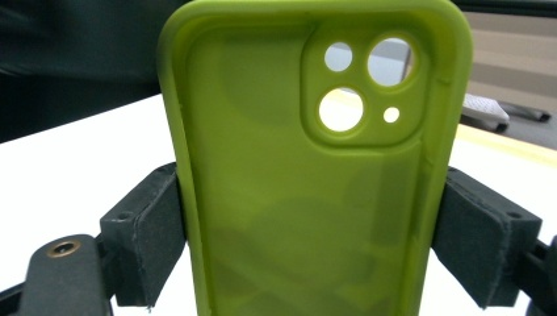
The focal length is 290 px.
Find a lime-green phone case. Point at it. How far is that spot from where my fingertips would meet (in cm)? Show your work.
Where the fingertips would meet: at (300, 174), depth ≈ 11.2 cm
Lime-green phone case: at (311, 198), depth ≈ 8.1 cm
Forward = object depth - fingertip depth = 8.1 - 11.2 = -3.1 cm
Right of the fingertips ≈ 0.1 cm
Down from the fingertips ≈ 0.5 cm
Straight-line distance = sqrt(forward^2 + right^2 + down^2) = sqrt((-3.1)^2 + 0.1^2 + 0.5^2) = 3.1 cm
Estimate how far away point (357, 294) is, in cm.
9.2
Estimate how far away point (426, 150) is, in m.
0.076
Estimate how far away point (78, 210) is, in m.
0.266
